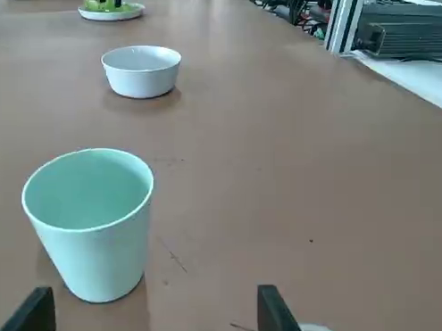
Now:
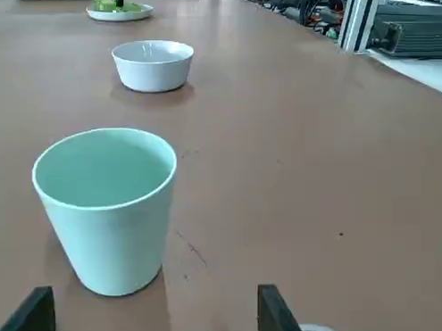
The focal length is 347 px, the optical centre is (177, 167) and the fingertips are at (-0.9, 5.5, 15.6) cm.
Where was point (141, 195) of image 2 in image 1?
[122, 215]
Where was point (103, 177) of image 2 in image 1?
[90, 193]
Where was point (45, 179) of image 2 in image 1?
[33, 202]
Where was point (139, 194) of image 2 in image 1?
[120, 215]
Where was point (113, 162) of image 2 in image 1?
[99, 180]
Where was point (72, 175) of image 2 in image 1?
[62, 194]
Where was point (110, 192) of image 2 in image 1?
[95, 209]
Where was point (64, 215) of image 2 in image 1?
[53, 236]
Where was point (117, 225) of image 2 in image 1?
[100, 244]
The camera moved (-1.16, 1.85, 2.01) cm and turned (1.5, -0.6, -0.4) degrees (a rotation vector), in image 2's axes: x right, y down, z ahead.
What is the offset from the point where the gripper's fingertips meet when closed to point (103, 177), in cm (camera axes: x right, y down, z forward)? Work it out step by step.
In image 1: (90, 193)
Lens distortion: small
With the camera's turn undone = (90, 193) rotated by (-1.5, 0.6, 0.4) degrees = (93, 201)
Disparity in y = 201 - 177 = 24 px
Pixels from centre = 201 - 167 = 34 px
Depth = (focal length * move down - pixels from centre * move ahead) / disparity = (347 * 1.85 - 34 * 2.01) / 24 = (641.95 - 68.34) / 24 = 573.61 / 24 = 23.9 cm
Right of the camera = (x - centre x) * depth / focal length = (103 - 177) * 23.9 / 347 = -5.1 cm
Down from the camera = (y - centre y) * depth / focal length = (177 - 167) * 23.9 / 347 = 0.7 cm
From the fingertips = (right, down, depth) - fingertips = (-5.1, 0.7, 23.9) - (-0.9, 5.5, 15.6) = (-4.2, -4.8, 8.3) cm
Between the fingers? no
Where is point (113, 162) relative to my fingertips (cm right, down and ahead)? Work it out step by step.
In image 1: (99, 180)
Lens distortion: small
With the camera's turn undone = (99, 180) rotated by (-1.5, 0.6, 0.4) degrees = (103, 189)
Disparity in y = 189 - 162 = 27 px
Pixels from centre = 189 - 167 = 22 px
Depth = (focal length * move down - pixels from centre * move ahead) / disparity = (347 * 1.85 - 22 * 2.01) / 27 = (641.95 - 44.22) / 27 = 597.73 / 27 = 22.1 cm
Right of the camera = (x - centre x) * depth / focal length = (113 - 177) * 22.1 / 347 = -4.1 cm
Down from the camera = (y - centre y) * depth / focal length = (162 - 167) * 22.1 / 347 = -0.3 cm
From the fingertips = (right, down, depth) - fingertips = (-4.1, -0.3, 22.1) - (-0.9, 5.5, 15.6) = (-3.2, -5.8, 6.5) cm
Between the fingers? no
